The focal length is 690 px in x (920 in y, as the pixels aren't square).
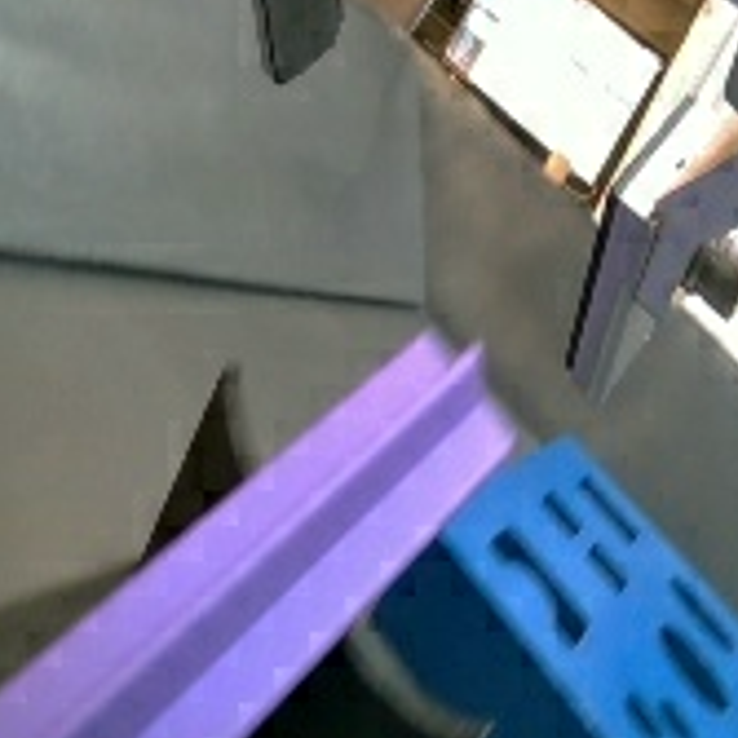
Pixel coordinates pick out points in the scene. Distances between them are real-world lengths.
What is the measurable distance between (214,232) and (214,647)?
0.991 ft

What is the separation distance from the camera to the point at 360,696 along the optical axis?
20.5 cm

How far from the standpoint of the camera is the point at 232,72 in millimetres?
469

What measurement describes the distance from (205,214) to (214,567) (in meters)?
0.286

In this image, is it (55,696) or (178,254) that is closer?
(55,696)

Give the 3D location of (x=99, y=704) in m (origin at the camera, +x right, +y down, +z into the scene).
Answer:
(-0.059, 0.055, 0.156)

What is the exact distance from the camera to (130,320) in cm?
36.8

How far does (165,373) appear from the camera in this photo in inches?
14.00

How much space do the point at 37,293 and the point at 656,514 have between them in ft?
1.530

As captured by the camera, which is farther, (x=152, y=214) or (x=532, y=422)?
(x=532, y=422)

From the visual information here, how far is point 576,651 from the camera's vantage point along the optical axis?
30.1 cm

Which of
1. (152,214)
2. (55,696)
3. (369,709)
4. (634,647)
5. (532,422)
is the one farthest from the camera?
(532,422)

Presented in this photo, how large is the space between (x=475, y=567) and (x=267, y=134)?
0.978 feet

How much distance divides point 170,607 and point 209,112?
325mm

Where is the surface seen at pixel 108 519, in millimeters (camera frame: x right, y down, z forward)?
(-100, 43, 272)

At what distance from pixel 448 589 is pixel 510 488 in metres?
0.087

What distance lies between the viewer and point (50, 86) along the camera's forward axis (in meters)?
0.357

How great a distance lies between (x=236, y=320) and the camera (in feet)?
1.433

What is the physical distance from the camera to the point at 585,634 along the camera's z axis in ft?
1.034

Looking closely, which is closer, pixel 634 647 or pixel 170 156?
pixel 634 647

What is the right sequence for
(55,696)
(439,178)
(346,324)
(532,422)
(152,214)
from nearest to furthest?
(55,696) → (152,214) → (346,324) → (532,422) → (439,178)

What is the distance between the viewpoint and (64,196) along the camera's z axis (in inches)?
14.14

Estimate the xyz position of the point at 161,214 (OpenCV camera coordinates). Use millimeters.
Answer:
(-122, -69, 410)
